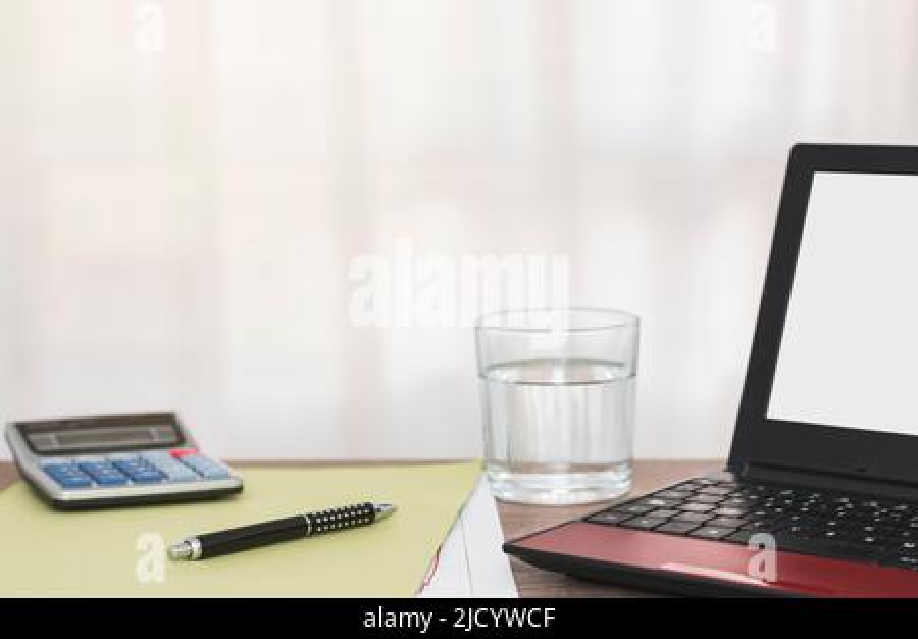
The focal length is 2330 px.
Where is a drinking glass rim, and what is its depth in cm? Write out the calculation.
Pixel: (610, 323)
Edge pixels: (476, 321), (639, 317)
Apparent span = √((639 − 476)² + (321 − 317)²) = 163 px
Real span ≈ 8.8 cm
Depth = focal length × real span ÷ apparent span = 2330 × 8.8 ÷ 163 = 125.8 cm
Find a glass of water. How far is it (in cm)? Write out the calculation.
Pixel: (557, 403)
Edge pixels: (557, 309), (559, 505)
Apparent span = √((559 − 557)² + (505 − 309)²) = 196 px
Real span ≈ 10.1 cm
Depth = focal length × real span ÷ apparent span = 2330 × 10.1 ÷ 196 = 120.1 cm
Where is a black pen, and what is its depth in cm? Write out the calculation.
Pixel: (278, 531)
Edge pixels: (170, 554), (394, 507)
Apparent span = √((394 − 170)² + (554 − 507)²) = 229 px
Real span ≈ 10.6 cm
Depth = focal length × real span ÷ apparent span = 2330 × 10.6 ÷ 229 = 107.9 cm
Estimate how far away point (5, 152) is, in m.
1.66
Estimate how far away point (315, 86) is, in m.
1.65
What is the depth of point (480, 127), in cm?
164.9
